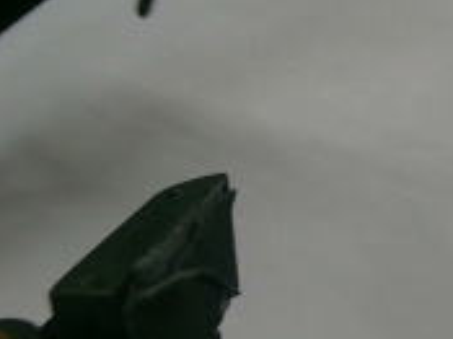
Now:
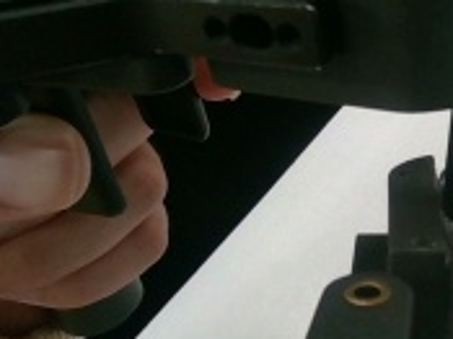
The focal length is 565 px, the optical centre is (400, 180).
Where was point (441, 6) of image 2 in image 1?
moved
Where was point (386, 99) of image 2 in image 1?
moved
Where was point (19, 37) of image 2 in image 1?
out of view
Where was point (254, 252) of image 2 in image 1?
[77, 16]
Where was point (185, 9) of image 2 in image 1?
moved
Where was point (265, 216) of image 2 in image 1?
out of view
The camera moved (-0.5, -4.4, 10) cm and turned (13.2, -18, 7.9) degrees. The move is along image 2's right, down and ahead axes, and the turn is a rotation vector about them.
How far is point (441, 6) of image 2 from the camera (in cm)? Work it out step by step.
In image 1: it moved, so can't triangulate
Depth ≈ 5.3 cm
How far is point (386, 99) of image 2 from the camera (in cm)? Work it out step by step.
In image 1: it moved, so can't triangulate
Depth ≈ 5.9 cm
